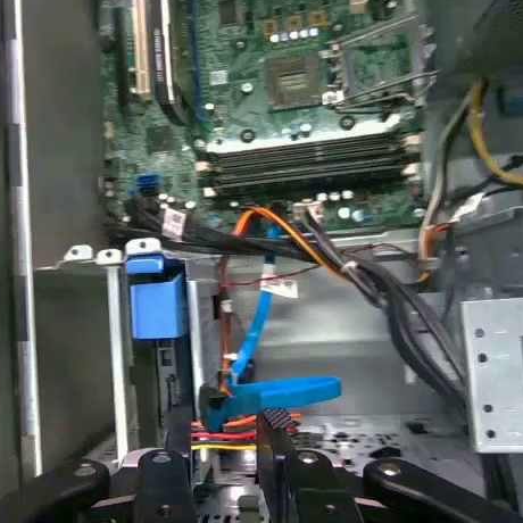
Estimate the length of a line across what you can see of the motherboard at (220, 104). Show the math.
Real span ≈ 24.1 cm
Edges: (104, 104), (421, 104)
Span in pixels = 421 − 104 = 317 px
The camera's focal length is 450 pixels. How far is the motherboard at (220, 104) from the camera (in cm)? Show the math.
Depth = focal length × real span / span in pixels = 450 × 24.1 / 317 = 34.2 cm
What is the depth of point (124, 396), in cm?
21.1
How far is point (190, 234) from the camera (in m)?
0.298
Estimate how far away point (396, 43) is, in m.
0.327
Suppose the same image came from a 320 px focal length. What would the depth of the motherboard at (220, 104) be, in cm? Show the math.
Depth = focal length × real span / span in pixels = 320 × 24.1 / 317 = 24.3 cm
